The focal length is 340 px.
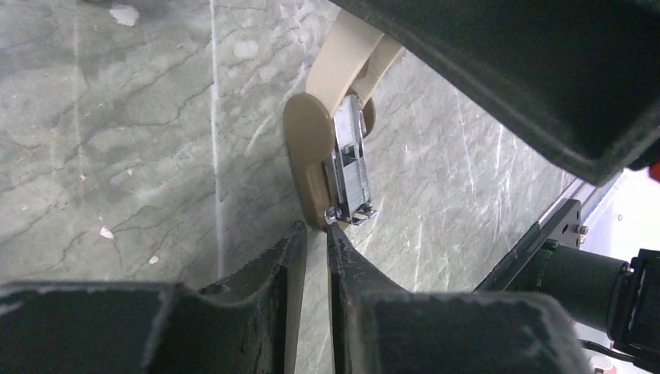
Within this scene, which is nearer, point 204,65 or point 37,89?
point 37,89

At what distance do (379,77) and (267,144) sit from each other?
0.169 ft

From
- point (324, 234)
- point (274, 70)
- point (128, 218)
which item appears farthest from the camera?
point (324, 234)

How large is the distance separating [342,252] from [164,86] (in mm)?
81

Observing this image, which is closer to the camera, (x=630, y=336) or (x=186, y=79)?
(x=186, y=79)

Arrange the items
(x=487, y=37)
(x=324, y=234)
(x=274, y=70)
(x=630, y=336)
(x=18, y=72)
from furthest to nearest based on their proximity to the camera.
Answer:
(x=630, y=336)
(x=324, y=234)
(x=274, y=70)
(x=18, y=72)
(x=487, y=37)

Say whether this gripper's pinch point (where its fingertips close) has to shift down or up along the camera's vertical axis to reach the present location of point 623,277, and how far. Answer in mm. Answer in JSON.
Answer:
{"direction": "down", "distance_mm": 52}

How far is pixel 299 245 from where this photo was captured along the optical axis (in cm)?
12.5

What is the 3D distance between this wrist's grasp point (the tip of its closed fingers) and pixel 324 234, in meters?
0.01

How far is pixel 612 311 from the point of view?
257 mm

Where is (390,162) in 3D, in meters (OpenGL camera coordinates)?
(0.034, 0.015, -0.184)

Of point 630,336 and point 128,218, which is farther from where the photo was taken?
point 630,336

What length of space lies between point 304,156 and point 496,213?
0.20 meters

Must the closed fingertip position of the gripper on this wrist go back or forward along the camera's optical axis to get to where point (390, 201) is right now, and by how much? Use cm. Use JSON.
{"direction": "forward", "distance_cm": 3.9}

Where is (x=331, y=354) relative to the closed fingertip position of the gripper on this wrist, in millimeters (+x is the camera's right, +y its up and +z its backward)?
(7, -69, -27)

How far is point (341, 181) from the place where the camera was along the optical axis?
13.6cm

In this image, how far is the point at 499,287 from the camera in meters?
0.28

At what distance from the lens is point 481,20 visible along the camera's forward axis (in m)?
0.07

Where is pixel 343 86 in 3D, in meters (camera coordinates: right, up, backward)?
(0.005, 0.033, -0.109)

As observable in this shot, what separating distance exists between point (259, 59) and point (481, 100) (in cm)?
9.3

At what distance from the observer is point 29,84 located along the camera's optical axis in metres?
0.09

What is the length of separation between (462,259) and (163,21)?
0.23 m

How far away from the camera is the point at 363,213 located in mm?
148

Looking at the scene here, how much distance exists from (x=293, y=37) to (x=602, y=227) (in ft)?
1.70

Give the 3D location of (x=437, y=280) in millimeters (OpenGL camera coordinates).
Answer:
(74, -62, -229)

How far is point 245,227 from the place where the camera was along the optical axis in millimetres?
137

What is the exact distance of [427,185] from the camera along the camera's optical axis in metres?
0.21
